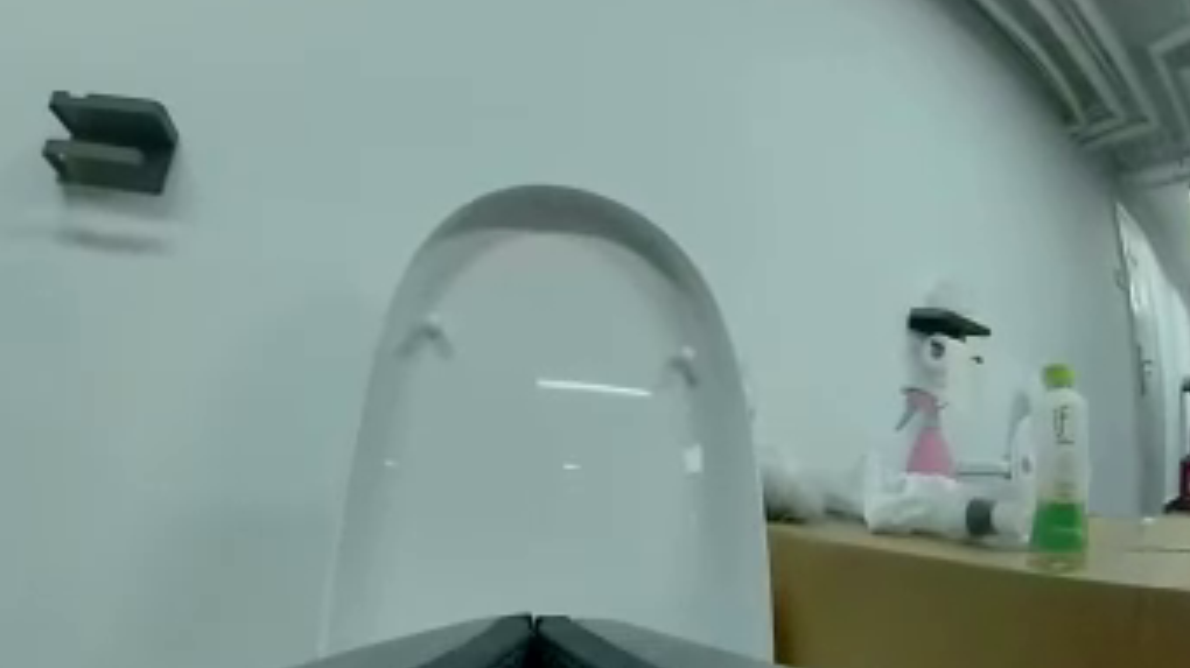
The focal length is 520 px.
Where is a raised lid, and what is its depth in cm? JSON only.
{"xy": [551, 421], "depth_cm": 50.3}
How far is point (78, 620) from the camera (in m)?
0.552
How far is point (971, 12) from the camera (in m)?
1.848
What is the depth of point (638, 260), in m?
0.579
